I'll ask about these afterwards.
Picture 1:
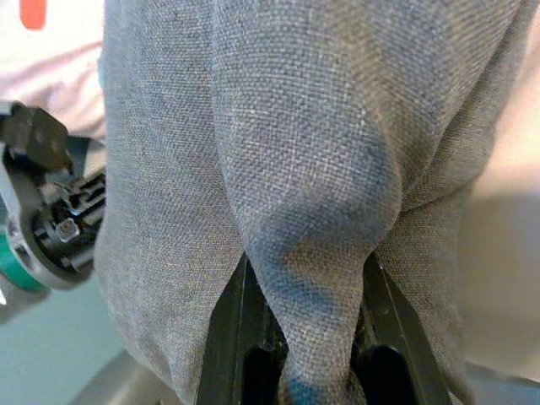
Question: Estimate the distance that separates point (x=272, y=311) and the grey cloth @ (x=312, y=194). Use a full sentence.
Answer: As the crow flies, point (x=272, y=311) to the grey cloth @ (x=312, y=194) is 1 inch.

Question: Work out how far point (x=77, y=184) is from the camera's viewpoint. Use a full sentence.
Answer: In camera coordinates, point (x=77, y=184) has a depth of 8 inches.

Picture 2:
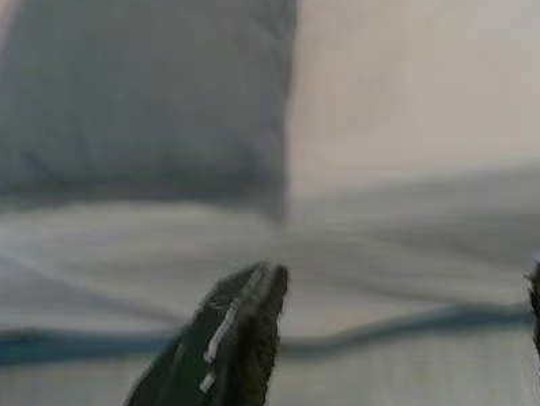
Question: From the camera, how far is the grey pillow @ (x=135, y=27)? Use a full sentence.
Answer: Relative to the camera, the grey pillow @ (x=135, y=27) sits at a depth of 14 inches.

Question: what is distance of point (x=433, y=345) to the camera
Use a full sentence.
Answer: The distance between the lens and point (x=433, y=345) is 29 inches.

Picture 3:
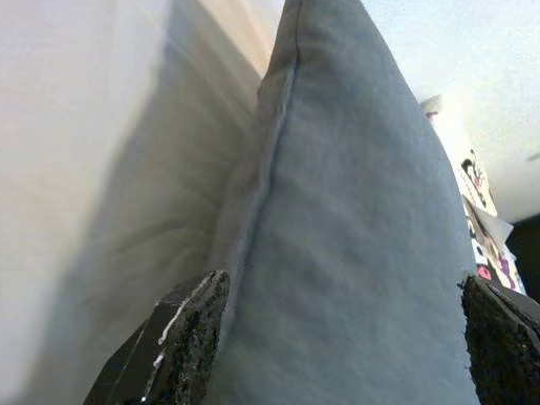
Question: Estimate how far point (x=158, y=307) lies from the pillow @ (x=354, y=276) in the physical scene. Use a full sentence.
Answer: distance from the pillow @ (x=354, y=276) to point (x=158, y=307) is roughly 4 inches

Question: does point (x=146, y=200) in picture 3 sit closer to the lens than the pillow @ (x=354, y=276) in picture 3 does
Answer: No

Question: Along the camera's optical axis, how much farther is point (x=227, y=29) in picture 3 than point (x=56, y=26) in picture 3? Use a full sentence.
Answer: Relative to the camera, point (x=227, y=29) in picture 3 is deeper than point (x=56, y=26) in picture 3 by 7 inches.

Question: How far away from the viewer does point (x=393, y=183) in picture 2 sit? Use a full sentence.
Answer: Measured from the camera, point (x=393, y=183) in picture 2 is 15 inches away.

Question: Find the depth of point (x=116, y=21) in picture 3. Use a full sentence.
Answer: The distance between the lens and point (x=116, y=21) in picture 3 is 11 inches.

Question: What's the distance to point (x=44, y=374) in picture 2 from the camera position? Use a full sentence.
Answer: The z-distance from the camera to point (x=44, y=374) in picture 2 is 37 inches.

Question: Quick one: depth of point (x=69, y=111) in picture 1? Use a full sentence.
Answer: Judging by eye, point (x=69, y=111) in picture 1 is 16 inches from the camera.

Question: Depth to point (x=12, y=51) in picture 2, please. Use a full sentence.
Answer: Seen from the camera, point (x=12, y=51) in picture 2 lies at a depth of 16 inches.

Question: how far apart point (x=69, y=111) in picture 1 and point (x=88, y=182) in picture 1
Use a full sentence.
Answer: The actual distance between point (x=69, y=111) in picture 1 and point (x=88, y=182) in picture 1 is close to 11 inches.

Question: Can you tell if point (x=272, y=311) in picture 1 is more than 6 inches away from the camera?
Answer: No

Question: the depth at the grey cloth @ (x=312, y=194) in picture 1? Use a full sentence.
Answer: The grey cloth @ (x=312, y=194) in picture 1 sits 2 inches from the camera.

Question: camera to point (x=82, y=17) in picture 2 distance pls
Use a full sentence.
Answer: Point (x=82, y=17) in picture 2 is at a depth of 15 inches.

